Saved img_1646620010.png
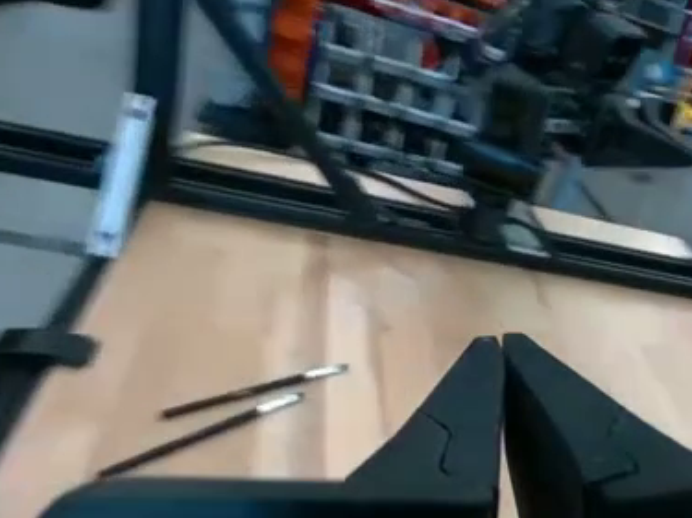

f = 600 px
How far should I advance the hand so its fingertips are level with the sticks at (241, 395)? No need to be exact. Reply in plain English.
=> Close to 0.27 meters.
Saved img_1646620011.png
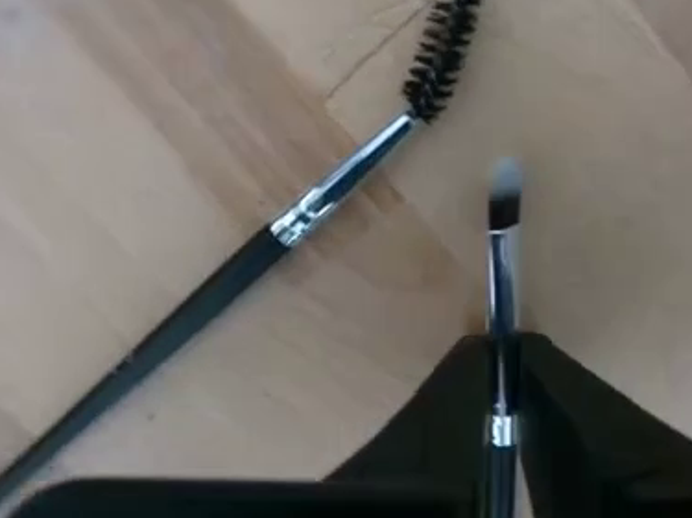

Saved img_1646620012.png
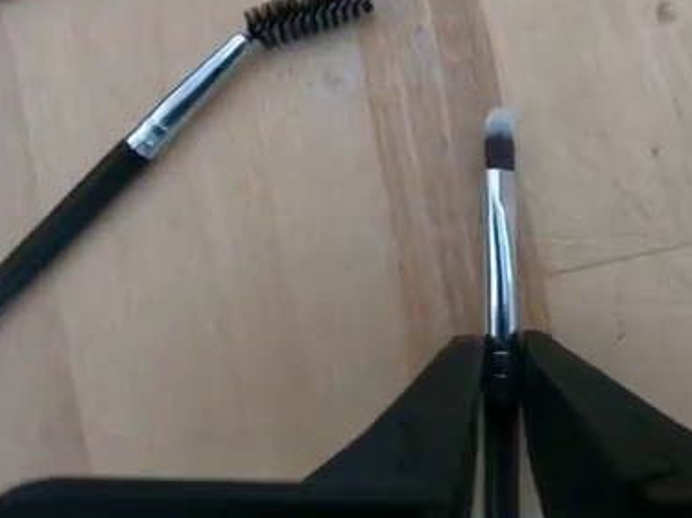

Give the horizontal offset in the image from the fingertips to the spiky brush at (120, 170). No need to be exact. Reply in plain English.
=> 0.07 meters to the left.
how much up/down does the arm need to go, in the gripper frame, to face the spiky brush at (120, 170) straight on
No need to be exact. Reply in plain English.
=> That's 0.03 meters up, gripper frame.
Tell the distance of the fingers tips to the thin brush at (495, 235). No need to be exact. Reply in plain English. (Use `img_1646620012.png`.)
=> It measures 0.02 meters.
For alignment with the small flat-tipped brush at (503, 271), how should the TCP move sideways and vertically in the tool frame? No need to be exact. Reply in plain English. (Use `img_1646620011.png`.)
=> About 0.00 meters to the right and 0.02 meters up.
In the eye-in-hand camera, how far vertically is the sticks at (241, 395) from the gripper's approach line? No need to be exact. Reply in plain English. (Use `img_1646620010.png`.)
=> You need 0.19 meters down.
